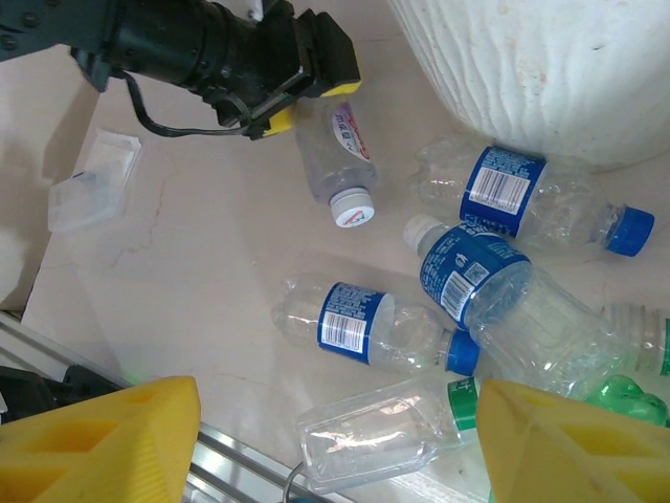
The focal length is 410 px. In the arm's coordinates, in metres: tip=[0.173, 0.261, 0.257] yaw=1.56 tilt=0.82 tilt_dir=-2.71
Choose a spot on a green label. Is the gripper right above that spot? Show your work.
Green label: at (463, 403)
Spot straight below the gripper: (466, 373)
Offset right in the picture: about -0.002 m
Offset up in the picture: about -0.019 m
Picture right, in the arm's axes = (cos(yaw), sin(yaw)) = (cos(1.56), sin(1.56)) = (0.011, 1.000)
Picture up, in the arm's axes = (-sin(yaw), cos(yaw)) = (-1.000, 0.011)
Move = offset right * picture right + offset up * picture up = -0.002 * (0.011, 1.000) + (-0.019) * (-1.000, 0.011) = (0.019, -0.002) m
Target = tip + move = (0.173, 0.261) + (0.019, -0.002) = (0.192, 0.259) m
Length of the move = sqrt(0.019^2 + (-0.002)^2) = 0.019 m
Lined up (within 0.02 m)? 0.019 < 0.02, so yes
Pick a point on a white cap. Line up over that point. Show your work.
White cap: at (354, 208)
Spot straight below the gripper: (466, 373)
Offset right in the picture: about -0.074 m
Offset up in the picture: about 0.123 m
Picture right, in the arm's axes = (cos(yaw), sin(yaw)) = (cos(1.56), sin(1.56)) = (0.011, 1.000)
Picture up, in the arm's axes = (-sin(yaw), cos(yaw)) = (-1.000, 0.011)
Move = offset right * picture right + offset up * picture up = -0.074 * (0.011, 1.000) + 0.123 * (-1.000, 0.011) = (-0.124, -0.073) m
Target = tip + move = (0.173, 0.261) + (-0.124, -0.073) = (0.049, 0.188) m
Length of the move = sqrt((-0.124)^2 + (-0.073)^2) = 0.144 m
Lined up before moving (within 0.02 m)? 0.144 >= 0.02, so no
